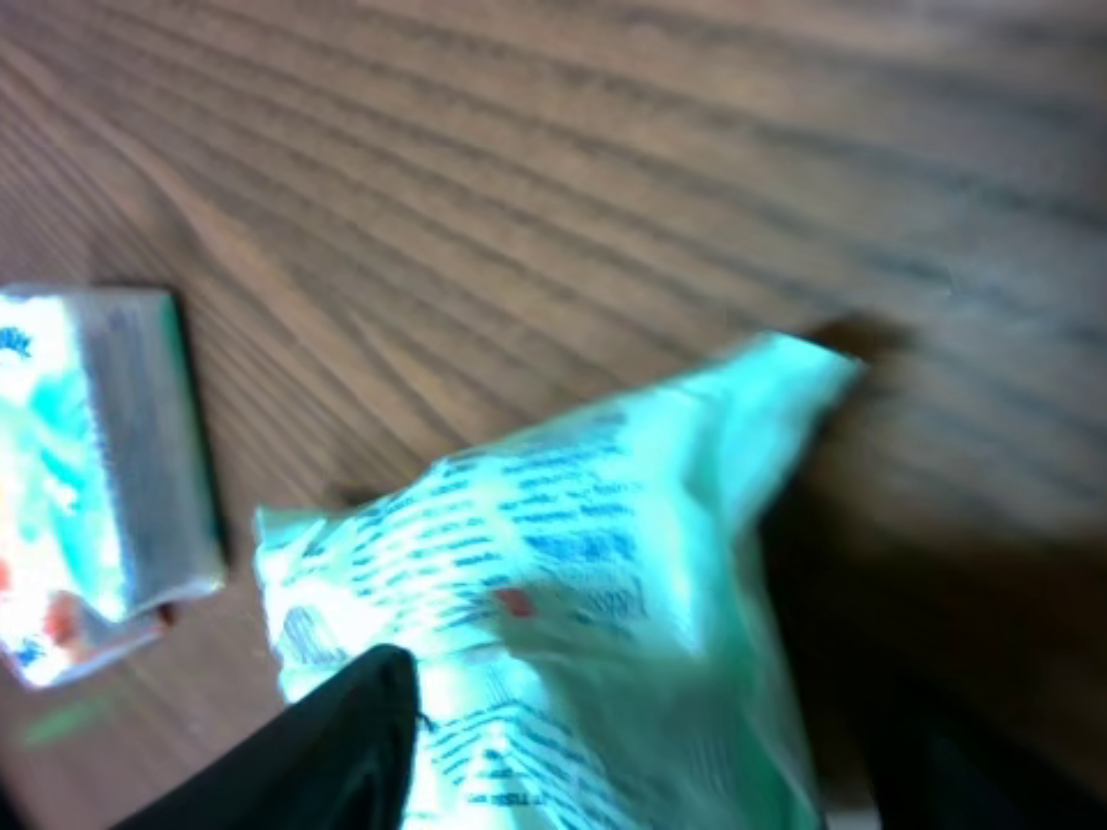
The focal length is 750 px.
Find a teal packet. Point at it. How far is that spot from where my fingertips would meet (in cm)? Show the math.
Where the fingertips would meet: pixel (644, 686), depth: about 9.5 cm
Teal packet: pixel (77, 356), depth: about 15.8 cm
Ahead = object depth - fingertip depth = 15.8 - 9.5 = 6.3 cm
Right of the fingertips: about -12.1 cm
Down from the fingertips: about -4.7 cm
Straight-line distance = sqrt(ahead^2 + right^2 + down^2) = sqrt(6.3^2 + (-12.1)^2 + (-4.7)^2) = 14.4 cm
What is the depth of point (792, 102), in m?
0.087
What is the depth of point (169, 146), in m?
0.164
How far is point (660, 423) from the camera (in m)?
0.084
